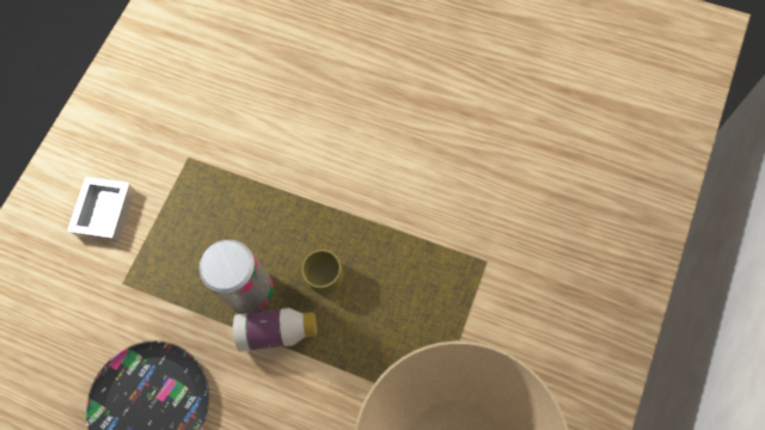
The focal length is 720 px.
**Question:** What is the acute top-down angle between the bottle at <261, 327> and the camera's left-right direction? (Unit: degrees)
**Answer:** 6 deg

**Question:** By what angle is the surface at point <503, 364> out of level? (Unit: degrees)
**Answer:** 77 deg

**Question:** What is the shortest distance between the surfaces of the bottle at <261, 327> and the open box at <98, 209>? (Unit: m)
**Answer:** 0.212 metres

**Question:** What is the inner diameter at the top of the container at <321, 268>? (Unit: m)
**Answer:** 0.047 metres

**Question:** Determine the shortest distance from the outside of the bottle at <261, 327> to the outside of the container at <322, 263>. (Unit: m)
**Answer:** 0.030 metres

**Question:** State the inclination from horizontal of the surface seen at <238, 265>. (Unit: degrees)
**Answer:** 0 deg

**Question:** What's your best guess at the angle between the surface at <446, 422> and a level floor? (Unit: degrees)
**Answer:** 0 deg

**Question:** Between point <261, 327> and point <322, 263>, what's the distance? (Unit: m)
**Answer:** 0.125 metres

